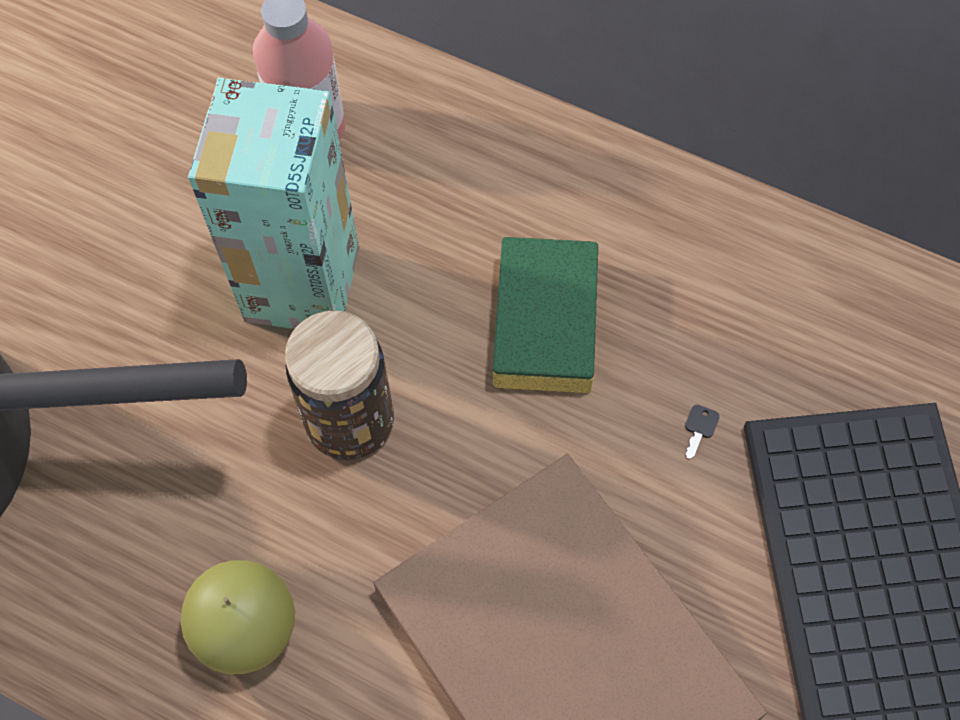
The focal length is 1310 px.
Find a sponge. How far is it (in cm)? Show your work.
Position in the image: (546, 315)
Edge pixels: (542, 389), (550, 239)
Size in the image = sqrt((550 - 542)**2 + (389 - 239)**2) = 150 px
Physical size ~ 10.8 cm
Depth = focal length * physical size / size in the image = 1310 * 10.8 / 150 = 94.3 cm
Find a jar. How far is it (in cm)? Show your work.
Position in the image: (340, 384)
Edge pixels: (295, 400), (385, 370)
Size in the image = sqrt((385 - 295)**2 + (400 - 370)**2) = 95 px
Physical size ~ 5.8 cm
Depth = focal length * physical size / size in the image = 1310 * 5.8 / 95 = 80.0 cm
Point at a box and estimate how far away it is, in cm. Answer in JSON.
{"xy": [558, 616], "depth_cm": 81.4}
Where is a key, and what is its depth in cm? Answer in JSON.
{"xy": [700, 426], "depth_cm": 88.7}
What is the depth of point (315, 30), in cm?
90.0
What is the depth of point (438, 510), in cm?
86.8
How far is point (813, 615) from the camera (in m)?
0.818
